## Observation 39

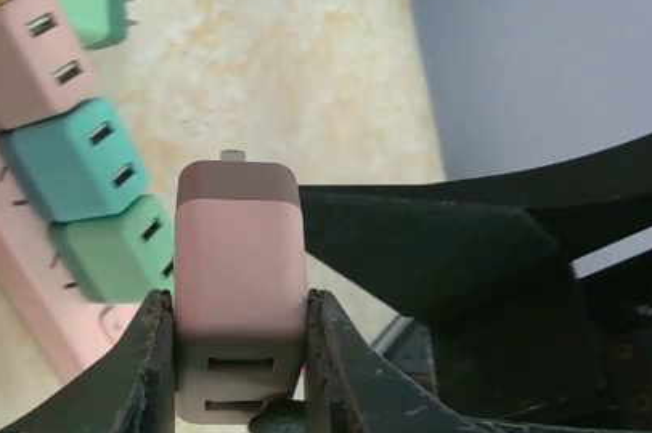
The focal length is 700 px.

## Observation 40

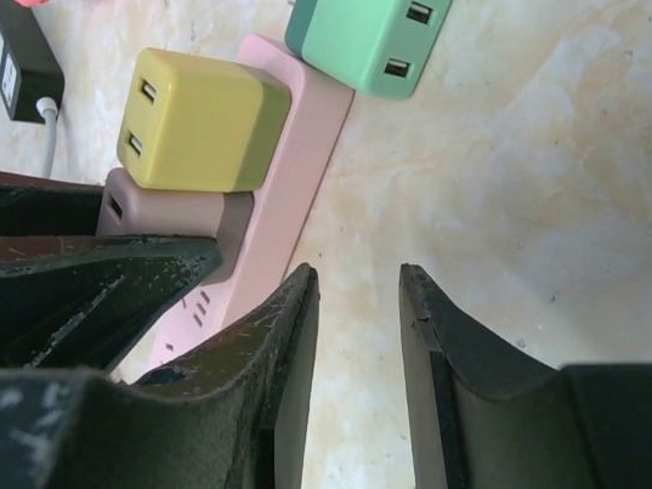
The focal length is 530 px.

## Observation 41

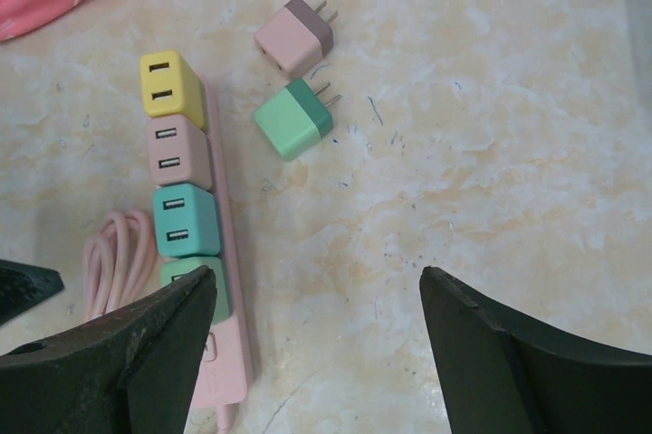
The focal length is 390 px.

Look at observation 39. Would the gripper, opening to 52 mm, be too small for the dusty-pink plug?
no
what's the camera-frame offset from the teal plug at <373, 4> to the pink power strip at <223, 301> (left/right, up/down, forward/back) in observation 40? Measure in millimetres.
61 mm left, 100 mm down, 55 mm forward
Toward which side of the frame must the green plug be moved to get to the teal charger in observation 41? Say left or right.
left
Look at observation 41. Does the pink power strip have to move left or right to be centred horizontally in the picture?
right
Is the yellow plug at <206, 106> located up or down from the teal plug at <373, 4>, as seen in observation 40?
down
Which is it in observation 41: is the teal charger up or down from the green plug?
down
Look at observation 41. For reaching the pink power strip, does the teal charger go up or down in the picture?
down
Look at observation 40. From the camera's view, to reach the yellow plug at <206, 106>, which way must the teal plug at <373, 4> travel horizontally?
left
